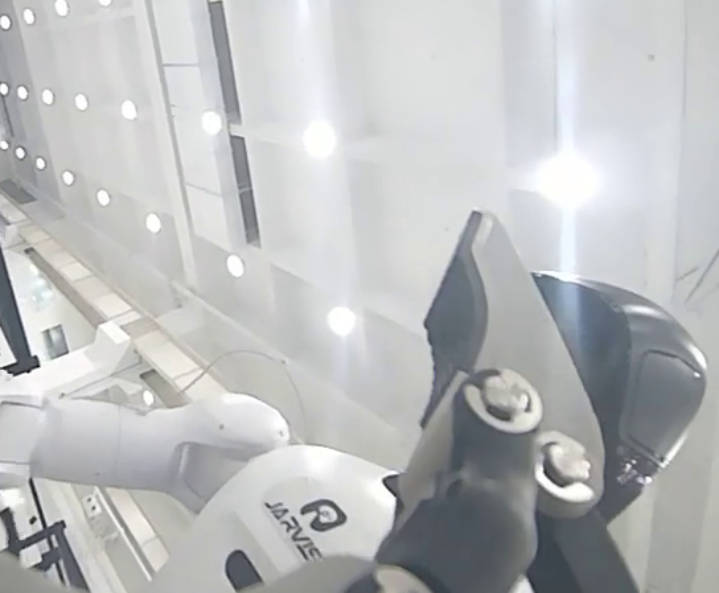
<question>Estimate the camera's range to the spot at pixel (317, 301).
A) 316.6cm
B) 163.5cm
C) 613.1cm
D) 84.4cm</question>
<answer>C) 613.1cm</answer>
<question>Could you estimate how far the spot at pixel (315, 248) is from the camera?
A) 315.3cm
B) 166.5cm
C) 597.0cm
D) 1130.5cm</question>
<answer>C) 597.0cm</answer>
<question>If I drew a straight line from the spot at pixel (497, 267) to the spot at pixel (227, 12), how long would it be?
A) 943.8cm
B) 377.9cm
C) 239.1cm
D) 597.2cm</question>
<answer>D) 597.2cm</answer>
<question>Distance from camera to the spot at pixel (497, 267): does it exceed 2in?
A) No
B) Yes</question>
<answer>B) Yes</answer>
